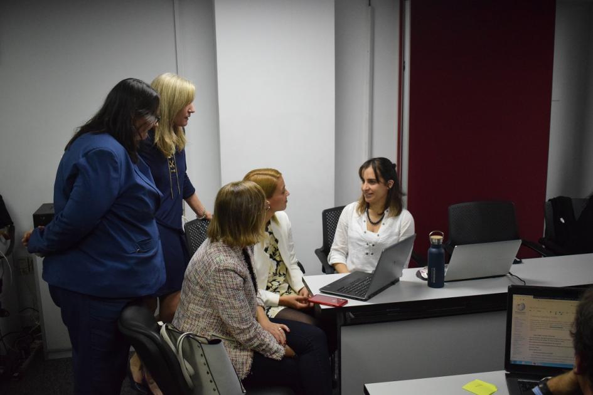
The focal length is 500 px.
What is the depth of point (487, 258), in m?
2.363
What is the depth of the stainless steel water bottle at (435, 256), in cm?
237.1
